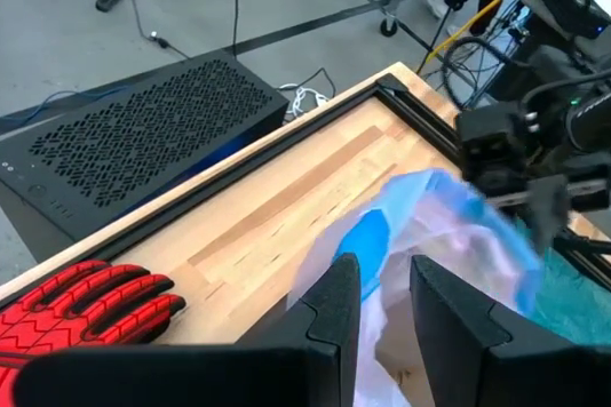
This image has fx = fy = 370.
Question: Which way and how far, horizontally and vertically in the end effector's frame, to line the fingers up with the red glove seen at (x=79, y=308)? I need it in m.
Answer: left 0.276 m and down 0.154 m

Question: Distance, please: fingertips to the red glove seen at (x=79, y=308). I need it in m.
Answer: around 0.375 m

